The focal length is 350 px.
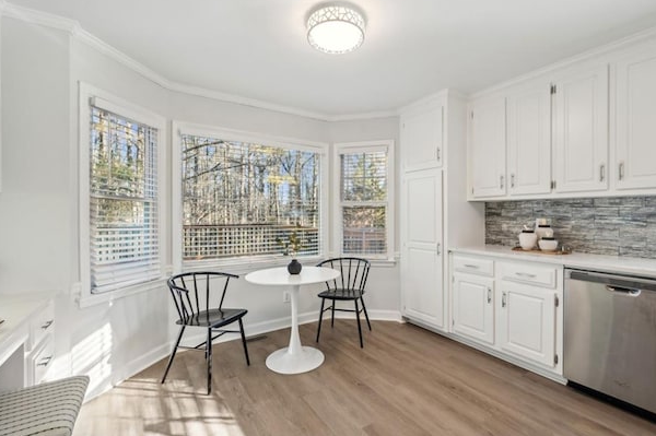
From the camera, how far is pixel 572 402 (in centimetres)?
231

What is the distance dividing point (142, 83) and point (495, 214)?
11.3 ft

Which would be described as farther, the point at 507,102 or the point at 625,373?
the point at 507,102

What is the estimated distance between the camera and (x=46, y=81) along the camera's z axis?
223 cm

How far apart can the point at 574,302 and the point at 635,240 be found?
73cm

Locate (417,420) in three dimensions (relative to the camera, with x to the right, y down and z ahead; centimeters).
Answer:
(55, 124, 216)

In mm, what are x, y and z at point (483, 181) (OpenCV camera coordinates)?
(1493, -345, 3351)

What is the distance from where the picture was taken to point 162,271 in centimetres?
307

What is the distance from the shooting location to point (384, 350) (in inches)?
124

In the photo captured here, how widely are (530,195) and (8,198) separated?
146 inches

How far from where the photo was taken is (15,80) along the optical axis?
2.15 metres

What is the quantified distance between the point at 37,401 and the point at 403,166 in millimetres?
3357

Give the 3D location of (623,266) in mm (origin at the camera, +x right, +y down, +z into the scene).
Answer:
(1892, 308, 2222)

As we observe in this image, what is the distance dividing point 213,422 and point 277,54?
2.52 meters

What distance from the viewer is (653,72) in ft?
7.51

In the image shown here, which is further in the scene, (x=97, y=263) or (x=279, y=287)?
(x=279, y=287)

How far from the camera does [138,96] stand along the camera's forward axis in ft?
9.33

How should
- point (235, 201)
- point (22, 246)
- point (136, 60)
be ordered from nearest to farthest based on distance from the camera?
point (22, 246), point (136, 60), point (235, 201)

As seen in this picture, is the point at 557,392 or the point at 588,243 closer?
the point at 557,392

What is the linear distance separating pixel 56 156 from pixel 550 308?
3.51 m

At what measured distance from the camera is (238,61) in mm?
2745

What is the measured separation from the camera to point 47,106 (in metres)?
2.23

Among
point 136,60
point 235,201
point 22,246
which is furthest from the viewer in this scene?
point 235,201
